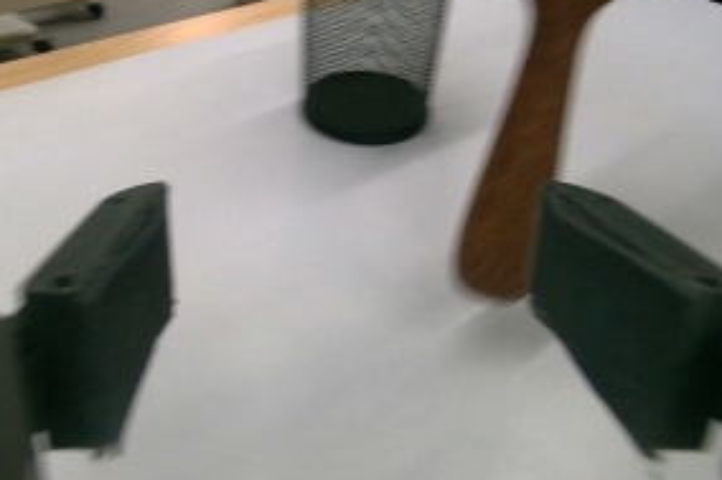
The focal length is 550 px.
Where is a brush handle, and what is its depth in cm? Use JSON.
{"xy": [499, 227], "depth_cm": 19.0}
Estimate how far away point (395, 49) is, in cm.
29.2
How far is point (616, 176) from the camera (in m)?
0.30
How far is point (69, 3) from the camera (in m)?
2.05
